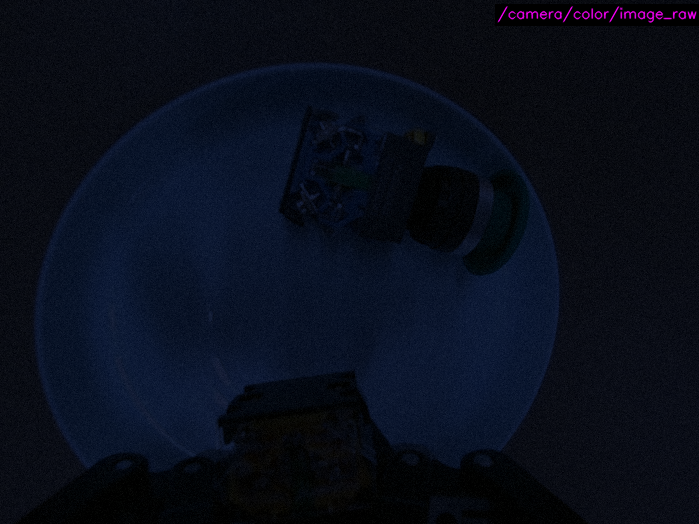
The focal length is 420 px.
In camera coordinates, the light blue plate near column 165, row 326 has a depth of 0.156 m.
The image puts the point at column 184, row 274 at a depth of 0.152 m.
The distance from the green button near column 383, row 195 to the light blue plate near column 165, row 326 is 0.094 m.
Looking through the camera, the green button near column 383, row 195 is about 0.129 m away.
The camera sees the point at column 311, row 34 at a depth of 0.144 m.
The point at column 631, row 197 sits 0.185 m from the camera.
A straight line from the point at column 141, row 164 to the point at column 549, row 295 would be 0.154 m long.
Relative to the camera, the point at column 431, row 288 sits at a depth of 0.172 m.
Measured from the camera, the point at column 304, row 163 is 0.125 m away.
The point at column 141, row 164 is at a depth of 0.133 m.
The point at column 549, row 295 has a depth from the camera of 0.166 m.
